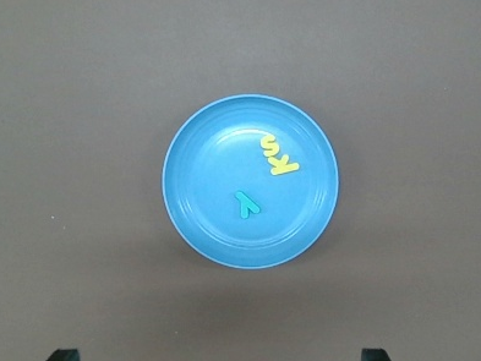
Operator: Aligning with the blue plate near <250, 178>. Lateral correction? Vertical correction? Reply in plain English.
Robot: The planar move that aligns the end effector with the blue plate near <250, 178> is 0.7 centimetres right and 3.1 centimetres up.
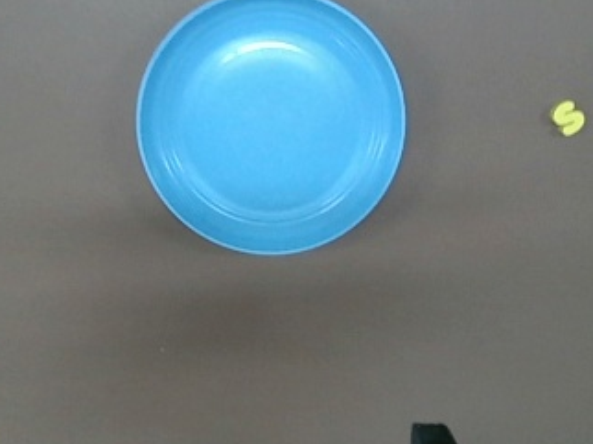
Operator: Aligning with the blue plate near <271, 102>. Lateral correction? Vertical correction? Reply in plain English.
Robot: The planar move that aligns the end effector with the blue plate near <271, 102> is 2.8 centimetres right and 8.0 centimetres up.
